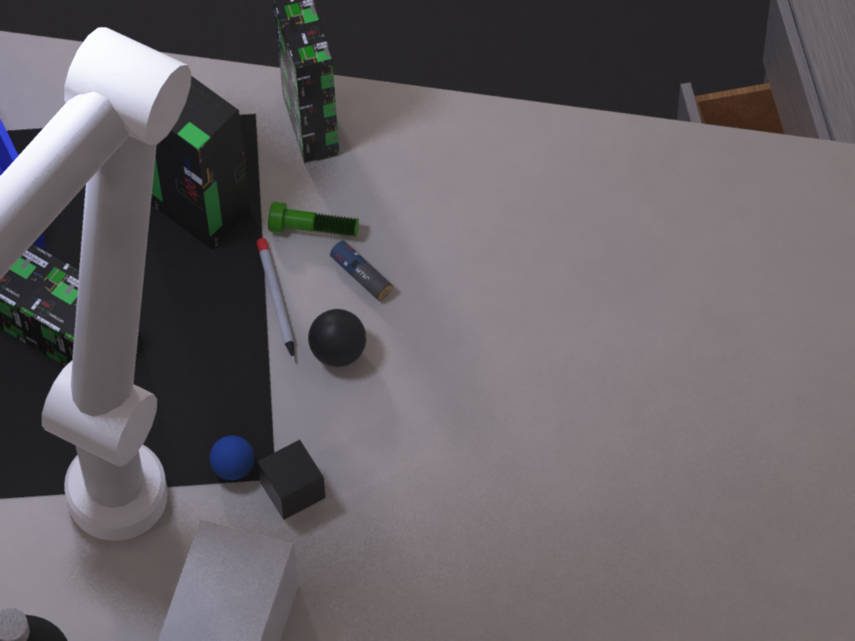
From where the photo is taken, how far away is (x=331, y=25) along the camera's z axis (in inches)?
181.45

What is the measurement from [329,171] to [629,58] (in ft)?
3.941

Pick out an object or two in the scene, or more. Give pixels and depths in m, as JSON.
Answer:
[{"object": "battery", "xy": [361, 270], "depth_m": 3.370}, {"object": "ball", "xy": [336, 337], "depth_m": 3.296}]

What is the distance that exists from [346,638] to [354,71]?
4.956 feet

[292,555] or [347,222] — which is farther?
[347,222]

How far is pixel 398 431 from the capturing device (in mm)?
3306

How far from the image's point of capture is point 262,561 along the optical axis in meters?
3.138

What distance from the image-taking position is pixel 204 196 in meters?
3.316

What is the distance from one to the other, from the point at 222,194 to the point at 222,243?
0.258 feet

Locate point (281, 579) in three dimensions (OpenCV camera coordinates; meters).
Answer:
(-0.133, 0.237, 3.130)

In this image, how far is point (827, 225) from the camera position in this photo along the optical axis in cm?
341.0

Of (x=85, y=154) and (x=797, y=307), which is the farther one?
(x=797, y=307)

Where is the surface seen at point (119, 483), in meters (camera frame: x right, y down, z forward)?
(-0.287, 0.152, 3.190)

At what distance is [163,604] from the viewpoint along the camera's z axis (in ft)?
10.566

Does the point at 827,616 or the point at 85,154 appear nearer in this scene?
the point at 85,154

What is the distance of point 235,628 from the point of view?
10.189 feet

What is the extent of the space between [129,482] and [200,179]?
1.007ft

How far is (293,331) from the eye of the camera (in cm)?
336.1
